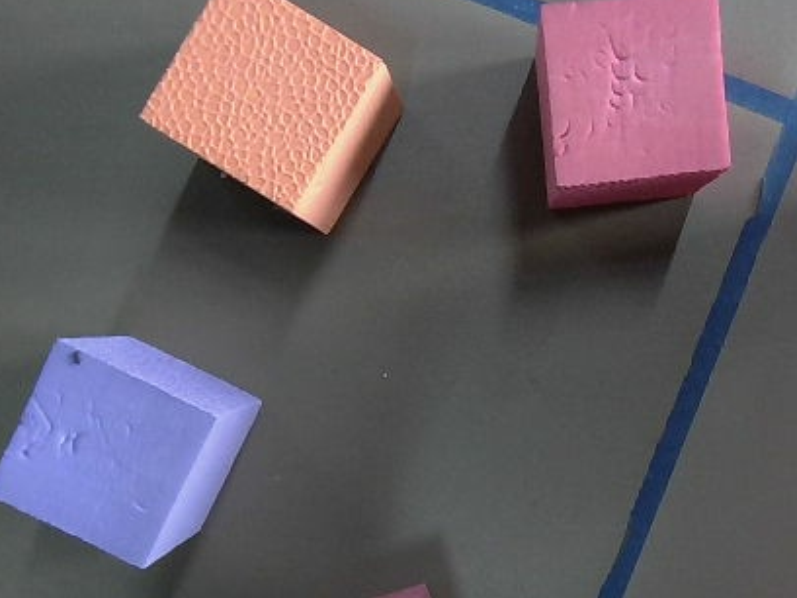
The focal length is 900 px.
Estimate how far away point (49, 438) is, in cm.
30.8
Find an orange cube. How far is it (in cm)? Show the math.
Pixel: (268, 92)
Endpoints: (184, 43), (373, 158)
Size in pixels = sqrt((373 - 184)**2 + (158 - 43)**2) = 221 px
Real size ~ 7.7 cm
Depth = focal length * real size / size in pixels = 900 * 7.7 / 221 = 31.4 cm
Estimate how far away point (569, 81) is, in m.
0.306
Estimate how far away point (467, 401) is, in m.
0.368
